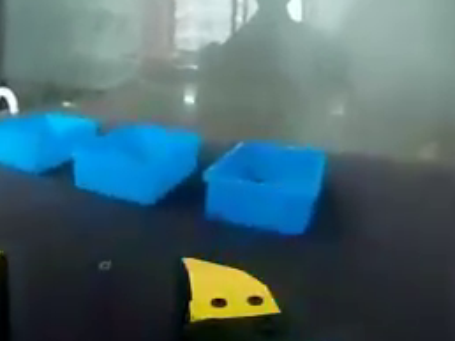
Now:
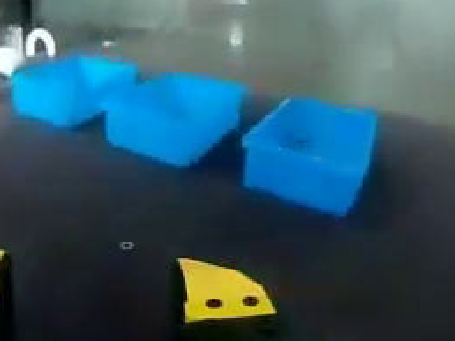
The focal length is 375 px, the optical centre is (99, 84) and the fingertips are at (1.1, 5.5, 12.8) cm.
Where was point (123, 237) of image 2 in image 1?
[102, 258]
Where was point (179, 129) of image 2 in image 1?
[143, 171]
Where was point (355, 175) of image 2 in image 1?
[308, 202]
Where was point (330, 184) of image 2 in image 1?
[287, 208]
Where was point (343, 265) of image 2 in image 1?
[304, 273]
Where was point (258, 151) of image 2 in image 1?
[219, 183]
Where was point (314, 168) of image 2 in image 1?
[273, 195]
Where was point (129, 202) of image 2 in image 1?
[101, 235]
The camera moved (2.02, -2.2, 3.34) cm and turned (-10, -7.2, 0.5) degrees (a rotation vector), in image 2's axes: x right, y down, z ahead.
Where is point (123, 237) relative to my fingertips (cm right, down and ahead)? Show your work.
Match in image 1: (102, 258)
Lens distortion: too large to triangulate
Estimated depth ≈ 27.0 cm
Right of the camera ≈ 1.8 cm
Down from the camera ≈ 11.7 cm
From the fingertips = (right, down, depth) − fingertips = (1.8, 11.7, 27.0) − (1.1, 5.5, 12.8) = (0.7, 6.2, 14.2) cm
Is that point where the fingertips would close? no
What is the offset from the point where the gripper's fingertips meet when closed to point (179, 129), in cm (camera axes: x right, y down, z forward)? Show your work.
Match in image 1: (143, 171)
Lens distortion: small
With the camera's turn undone = (143, 171) rotated by (10, 7.2, -0.5) degrees = (191, 105)
Parallax in y = 105 − 129 = -24 px
Pixels from centre = 105 − 84 = 21 px
Depth = (focal length × move down − pixels from centre × move ahead) ÷ parallax = (375 × (-2.2) − 21 × 3.34) ÷ (-24) = (-825 − 70.14) ÷ (-24) = -895.14 ÷ (-24) = 37.3 cm
Right of the camera = (x − centre x) × depth ÷ focal length = (179 − 99) × 37.3 ÷ 375 = 8.0 cm
Down from the camera = (y − centre y) × depth ÷ focal length = (129 − 84) × 37.3 ÷ 375 = 4.5 cm
From the fingertips = (right, down, depth) − fingertips = (8.0, 4.5, 37.3) − (1.1, 5.5, 12.8) = (6.9, -1.0, 24.5) cm
Is that point where the fingertips would close? no
